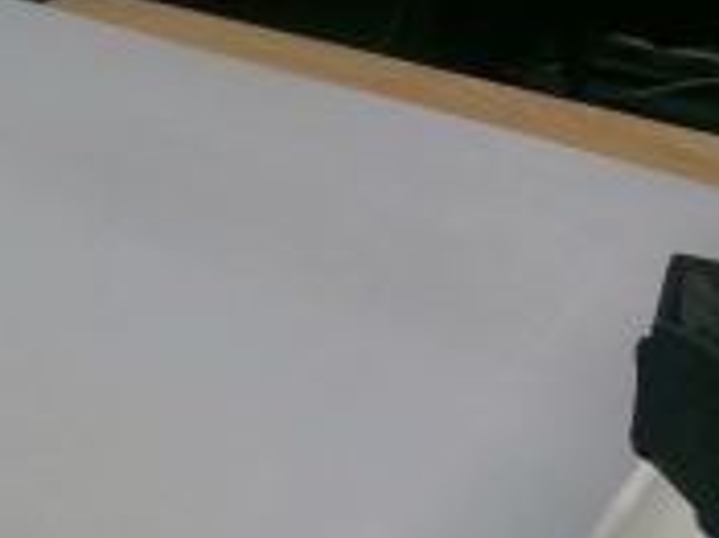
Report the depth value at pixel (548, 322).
35.1 cm

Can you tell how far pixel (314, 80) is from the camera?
53.1 cm

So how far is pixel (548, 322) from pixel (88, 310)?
17.3 cm

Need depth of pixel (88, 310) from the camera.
33.7 cm

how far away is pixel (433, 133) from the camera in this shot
47.7 cm

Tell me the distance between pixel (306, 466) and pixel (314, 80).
30.4 cm

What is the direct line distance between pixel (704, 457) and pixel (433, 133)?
39.6 cm

